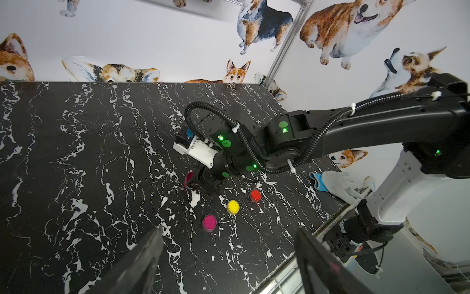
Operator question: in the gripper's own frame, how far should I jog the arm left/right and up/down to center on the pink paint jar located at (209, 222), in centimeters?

Left by 4.8 cm; down by 24.3 cm

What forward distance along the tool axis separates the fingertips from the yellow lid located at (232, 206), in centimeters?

Around 25.4 cm

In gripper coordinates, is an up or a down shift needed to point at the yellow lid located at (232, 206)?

Down

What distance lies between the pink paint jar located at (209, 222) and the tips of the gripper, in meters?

Around 0.322 m

